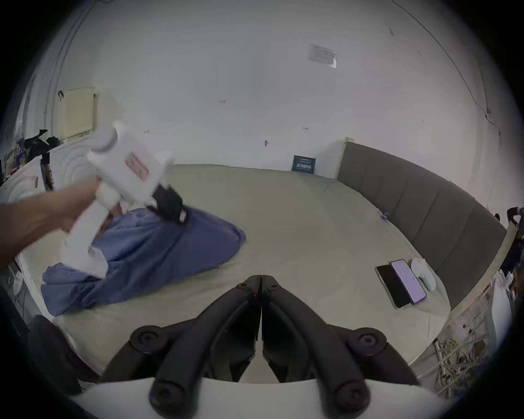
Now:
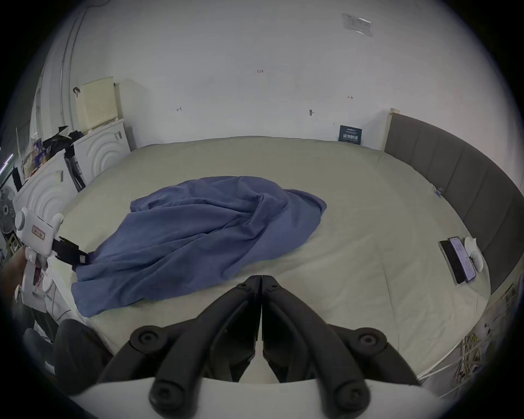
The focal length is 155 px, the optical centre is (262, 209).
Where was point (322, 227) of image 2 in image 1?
[241, 256]
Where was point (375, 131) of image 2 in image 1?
[328, 160]
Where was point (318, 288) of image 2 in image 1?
hidden
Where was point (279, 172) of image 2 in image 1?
[219, 203]
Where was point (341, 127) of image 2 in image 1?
[295, 157]
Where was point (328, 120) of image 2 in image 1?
[283, 150]
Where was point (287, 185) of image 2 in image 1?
[222, 216]
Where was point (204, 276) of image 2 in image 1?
[138, 290]
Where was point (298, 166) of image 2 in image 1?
[239, 198]
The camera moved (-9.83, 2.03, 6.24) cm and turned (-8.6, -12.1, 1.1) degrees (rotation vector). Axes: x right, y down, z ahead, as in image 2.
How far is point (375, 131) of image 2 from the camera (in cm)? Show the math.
Match in image 1: (328, 160)
Lens distortion: too large to triangulate
Depth by eye ≈ 84.4 cm
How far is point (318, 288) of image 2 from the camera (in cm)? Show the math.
Match in image 1: hidden, so can't triangulate
Depth by eye ≈ 21.6 cm
